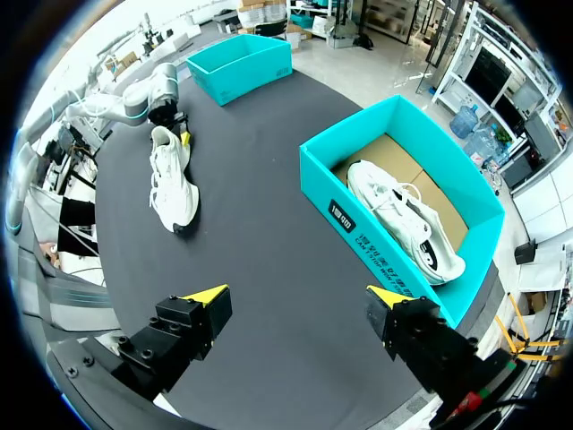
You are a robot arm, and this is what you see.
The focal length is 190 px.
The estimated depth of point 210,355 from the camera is 289 mm.
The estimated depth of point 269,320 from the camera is 316 mm.
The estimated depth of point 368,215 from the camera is 231 mm.
